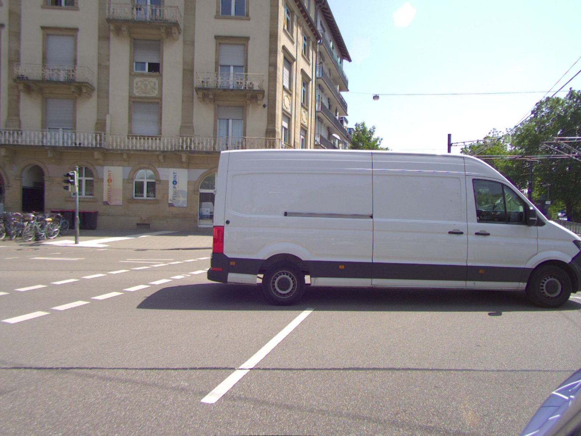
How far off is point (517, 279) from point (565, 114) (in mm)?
67416

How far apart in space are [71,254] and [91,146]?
10.7m

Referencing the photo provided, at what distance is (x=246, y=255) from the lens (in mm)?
5877

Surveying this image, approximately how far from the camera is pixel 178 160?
837 inches

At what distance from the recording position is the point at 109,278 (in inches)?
310

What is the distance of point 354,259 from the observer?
5963 mm

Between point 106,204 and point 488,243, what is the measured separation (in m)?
20.5

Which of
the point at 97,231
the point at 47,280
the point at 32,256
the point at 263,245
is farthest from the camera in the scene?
the point at 97,231

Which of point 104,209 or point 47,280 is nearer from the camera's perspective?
point 47,280

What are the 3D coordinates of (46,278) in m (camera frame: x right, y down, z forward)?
(-5.32, 1.28, 7.66)

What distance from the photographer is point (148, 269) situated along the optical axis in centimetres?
907

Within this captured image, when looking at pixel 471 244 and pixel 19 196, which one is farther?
pixel 19 196

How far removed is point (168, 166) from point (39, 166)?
746cm

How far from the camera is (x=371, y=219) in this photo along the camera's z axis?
5.99 m

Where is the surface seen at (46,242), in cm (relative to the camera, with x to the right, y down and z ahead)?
(-1064, 105, 1526)

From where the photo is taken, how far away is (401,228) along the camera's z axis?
6.02m

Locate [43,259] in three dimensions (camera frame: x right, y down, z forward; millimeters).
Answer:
(-7638, 1239, 10842)

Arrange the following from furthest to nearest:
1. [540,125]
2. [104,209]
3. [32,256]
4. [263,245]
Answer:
[540,125]
[104,209]
[32,256]
[263,245]

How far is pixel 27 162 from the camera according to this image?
2037 centimetres

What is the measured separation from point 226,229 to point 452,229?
12.2 feet

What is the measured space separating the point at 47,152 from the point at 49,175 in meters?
1.42

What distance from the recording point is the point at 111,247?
1487 centimetres
